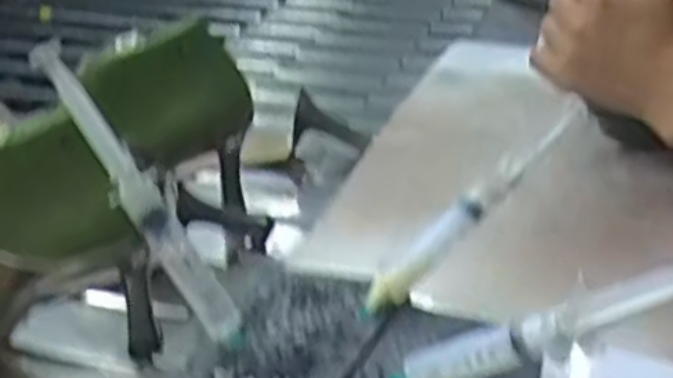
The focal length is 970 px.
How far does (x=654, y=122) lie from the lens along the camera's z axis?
2.161ft

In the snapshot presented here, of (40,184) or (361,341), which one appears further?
(40,184)

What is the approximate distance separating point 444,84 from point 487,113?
85 millimetres

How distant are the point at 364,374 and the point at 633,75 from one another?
0.310 m

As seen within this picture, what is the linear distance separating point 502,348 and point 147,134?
38.0cm

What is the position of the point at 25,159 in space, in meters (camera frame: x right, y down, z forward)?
(-0.167, -0.016, 0.527)

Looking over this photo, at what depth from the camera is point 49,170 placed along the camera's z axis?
0.526 metres

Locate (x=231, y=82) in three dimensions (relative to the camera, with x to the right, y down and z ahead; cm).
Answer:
(-7.7, -7.8, 71.2)

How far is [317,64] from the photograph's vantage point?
1.126 m

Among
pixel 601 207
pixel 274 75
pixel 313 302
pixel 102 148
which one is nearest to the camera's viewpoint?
pixel 102 148

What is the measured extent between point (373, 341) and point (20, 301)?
0.717 ft

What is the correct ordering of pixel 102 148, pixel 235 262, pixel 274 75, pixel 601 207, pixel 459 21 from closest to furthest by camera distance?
pixel 102 148, pixel 601 207, pixel 235 262, pixel 274 75, pixel 459 21

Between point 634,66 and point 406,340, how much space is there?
276 mm

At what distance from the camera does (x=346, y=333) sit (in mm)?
475

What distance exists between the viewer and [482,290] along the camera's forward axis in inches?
24.54

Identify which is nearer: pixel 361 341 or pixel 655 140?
pixel 361 341

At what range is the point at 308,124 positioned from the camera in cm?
84.9

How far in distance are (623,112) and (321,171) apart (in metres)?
0.289

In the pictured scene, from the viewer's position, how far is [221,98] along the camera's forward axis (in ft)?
2.333

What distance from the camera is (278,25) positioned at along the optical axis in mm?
1260

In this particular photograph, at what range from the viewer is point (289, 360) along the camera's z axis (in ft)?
1.509

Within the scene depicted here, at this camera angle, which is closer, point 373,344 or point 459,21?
point 373,344

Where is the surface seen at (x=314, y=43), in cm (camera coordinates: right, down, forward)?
(-2.7, -17.9, 118.9)
